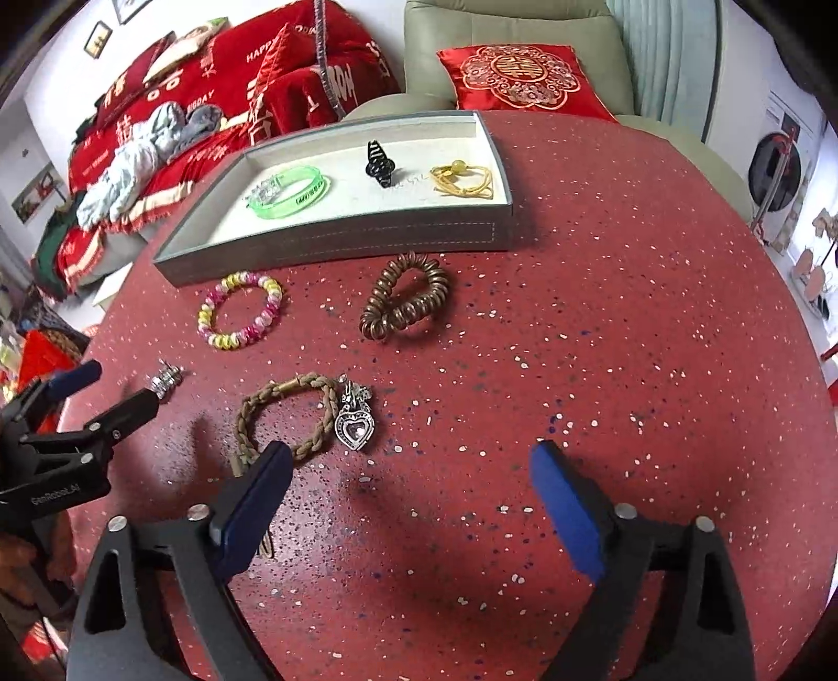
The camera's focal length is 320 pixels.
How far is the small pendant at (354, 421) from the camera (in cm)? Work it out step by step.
Real size ≈ 3.2 cm
Edges: (352, 450), (358, 384)
Size in the image = √((358 − 352)² + (450 − 384)²) = 66 px
Depth = focal length × real size / size in the image = 320 × 3.2 / 66 = 15.5 cm
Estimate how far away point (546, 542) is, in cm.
11.0
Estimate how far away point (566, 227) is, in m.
0.202
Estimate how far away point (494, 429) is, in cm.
13.9
